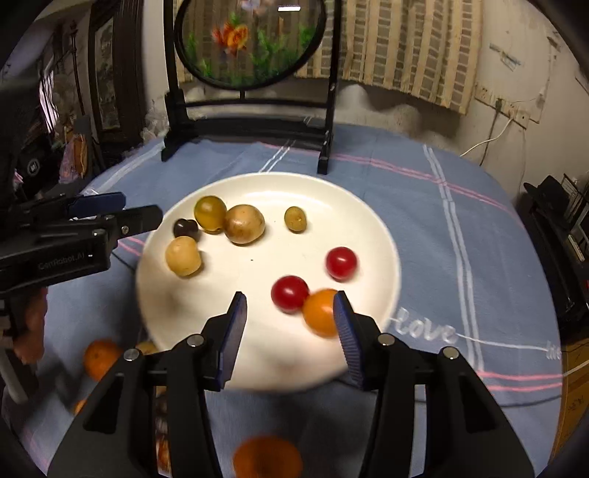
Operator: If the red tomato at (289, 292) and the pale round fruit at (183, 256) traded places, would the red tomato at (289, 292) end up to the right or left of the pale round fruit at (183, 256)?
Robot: Left
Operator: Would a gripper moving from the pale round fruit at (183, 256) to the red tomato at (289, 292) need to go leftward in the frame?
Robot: No
